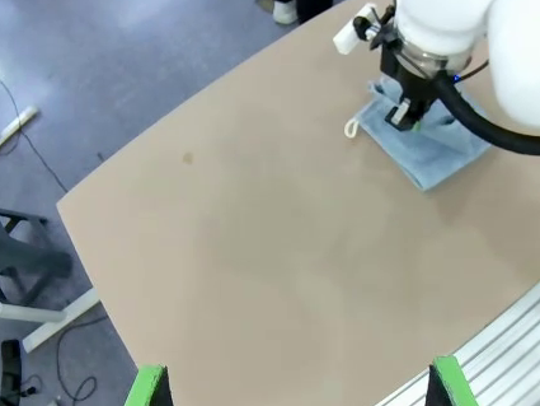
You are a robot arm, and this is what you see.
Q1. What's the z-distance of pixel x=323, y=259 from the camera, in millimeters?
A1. Roughly 687 millimeters from the viewpoint.

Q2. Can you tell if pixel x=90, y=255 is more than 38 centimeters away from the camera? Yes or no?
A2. Yes

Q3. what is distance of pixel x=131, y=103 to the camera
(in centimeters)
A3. About 193.8 centimeters from the camera.

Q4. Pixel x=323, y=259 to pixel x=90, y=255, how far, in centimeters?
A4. I'd say 40.3 centimeters.

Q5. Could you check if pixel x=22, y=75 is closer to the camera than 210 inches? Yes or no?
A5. Yes

